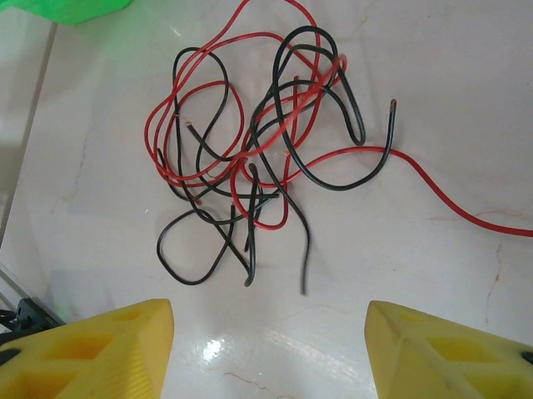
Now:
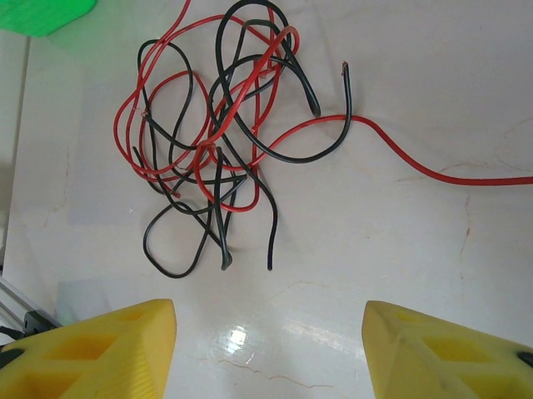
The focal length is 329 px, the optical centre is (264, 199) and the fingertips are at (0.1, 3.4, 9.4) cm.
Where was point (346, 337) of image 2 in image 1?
[361, 365]
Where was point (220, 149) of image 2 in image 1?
[254, 164]
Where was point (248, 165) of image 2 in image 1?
[280, 183]
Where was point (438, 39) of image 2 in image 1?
[484, 87]
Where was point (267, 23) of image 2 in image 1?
[315, 49]
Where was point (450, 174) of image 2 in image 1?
[485, 219]
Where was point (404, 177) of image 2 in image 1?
[437, 216]
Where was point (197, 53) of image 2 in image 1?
[235, 65]
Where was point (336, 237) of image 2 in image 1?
[362, 265]
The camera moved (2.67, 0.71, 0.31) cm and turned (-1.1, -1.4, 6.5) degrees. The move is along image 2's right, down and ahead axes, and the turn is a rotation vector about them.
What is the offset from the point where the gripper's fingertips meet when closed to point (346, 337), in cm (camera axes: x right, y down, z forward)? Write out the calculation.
Same point in image 1: (361, 365)
Lens distortion: small
Corrected for the turn = (361, 365) rotated by (1.1, 1.4, -6.5) degrees = (387, 346)
Parallax in x = 387 - 346 = 41 px
Pixels from centre = 387 - 264 = 123 px
Depth = (focal length * move right - pixels from centre * move ahead) / parallax = (329 * 2.67 - 123 * 0.31) / 41 = (878.43 - 38.13) / 41 = 840.3 / 41 = 20.5 cm
Right of the camera = (x - centre x) * depth / focal length = (346 - 264) * 20.5 / 329 = 5.1 cm
Down from the camera = (y - centre y) * depth / focal length = (337 - 199) * 20.5 / 329 = 8.6 cm
From the fingertips = (right, down, depth) - fingertips = (5.1, 8.6, 20.5) - (0.1, 3.4, 9.4) = (5.0, 5.2, 11.1) cm
Would the fingertips close on that exact spot? no
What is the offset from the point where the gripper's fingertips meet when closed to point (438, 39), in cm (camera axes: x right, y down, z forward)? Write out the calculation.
Same point in image 1: (484, 87)
Lens distortion: small
Corrected for the turn = (484, 87) rotated by (1.1, 1.4, -6.5) degrees = (483, 53)
Parallax in x = 483 - 438 = 45 px
Pixels from centre = 483 - 264 = 219 px
Depth = (focal length * move right - pixels from centre * move ahead) / parallax = (329 * 2.67 - 219 * 0.31) / 45 = (878.43 - 67.89) / 45 = 810.54 / 45 = 18.0 cm
Right of the camera ≈ 9.6 cm
Down from the camera ≈ -8.9 cm
From the fingertips = (right, down, depth) - fingertips = (9.6, -8.9, 18.0) - (0.1, 3.4, 9.4) = (9.5, -12.3, 8.6) cm
Would the fingertips close on that exact spot? no
